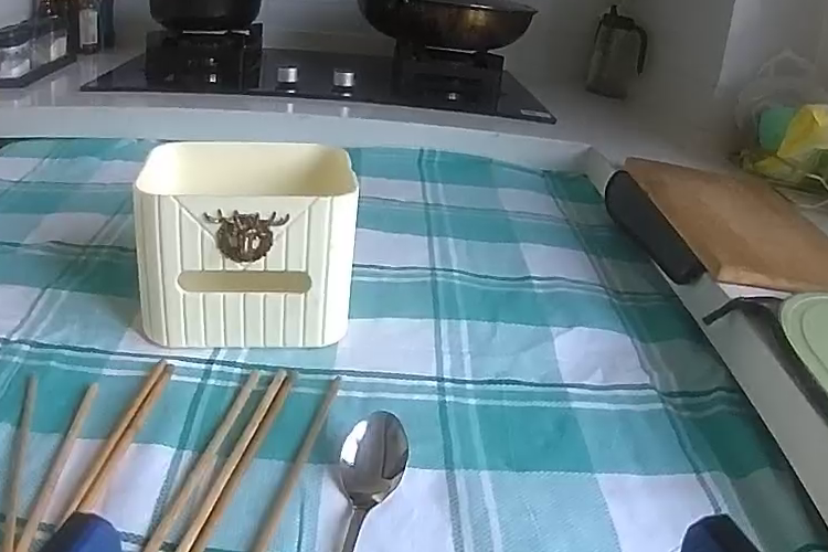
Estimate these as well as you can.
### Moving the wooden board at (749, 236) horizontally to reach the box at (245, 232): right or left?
Left

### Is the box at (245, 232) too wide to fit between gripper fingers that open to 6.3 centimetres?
Yes

